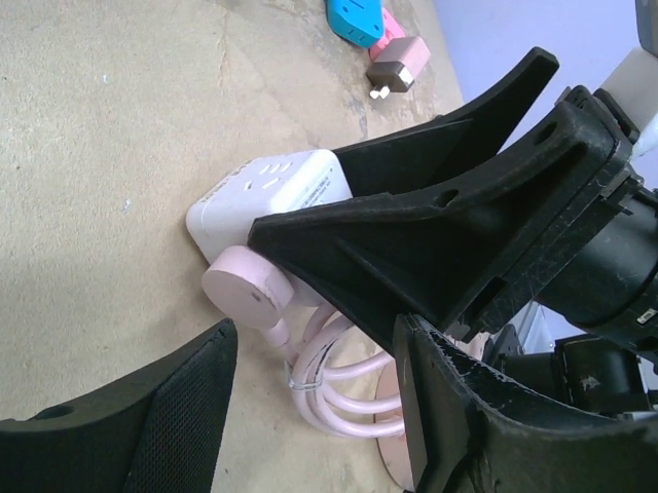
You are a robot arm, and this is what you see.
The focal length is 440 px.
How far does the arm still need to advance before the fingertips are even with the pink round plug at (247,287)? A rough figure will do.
Around 1 in to go.

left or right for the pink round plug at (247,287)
My answer: left.

